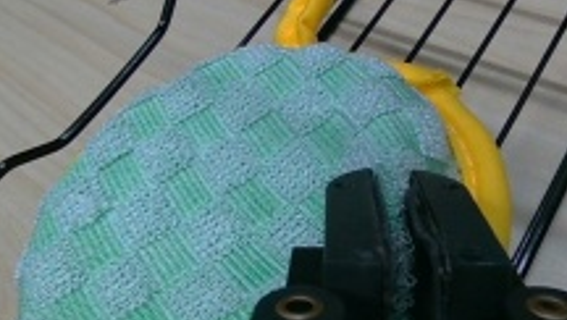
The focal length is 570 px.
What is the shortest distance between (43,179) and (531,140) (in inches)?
7.15

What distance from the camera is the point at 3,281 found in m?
0.210

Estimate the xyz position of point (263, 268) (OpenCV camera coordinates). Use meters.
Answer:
(-0.003, 0.019, 0.101)

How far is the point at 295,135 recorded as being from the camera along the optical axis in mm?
122

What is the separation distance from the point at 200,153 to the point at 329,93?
0.103 feet

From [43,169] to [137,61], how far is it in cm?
7.6

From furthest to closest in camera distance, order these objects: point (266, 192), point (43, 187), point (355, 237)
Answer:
1. point (43, 187)
2. point (266, 192)
3. point (355, 237)

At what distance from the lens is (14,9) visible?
0.299m

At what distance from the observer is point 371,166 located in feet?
0.370

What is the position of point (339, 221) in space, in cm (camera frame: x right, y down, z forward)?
(0.9, 0.9, 8.7)

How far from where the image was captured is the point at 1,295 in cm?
20.8

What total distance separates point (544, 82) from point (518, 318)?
14.6cm

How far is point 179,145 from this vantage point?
130 mm

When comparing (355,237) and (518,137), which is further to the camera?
(518,137)

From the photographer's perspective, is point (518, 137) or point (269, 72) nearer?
point (269, 72)

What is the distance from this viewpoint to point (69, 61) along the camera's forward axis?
0.265 m

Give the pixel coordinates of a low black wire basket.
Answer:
(114,77)

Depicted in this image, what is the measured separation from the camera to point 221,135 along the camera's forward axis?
0.421 ft
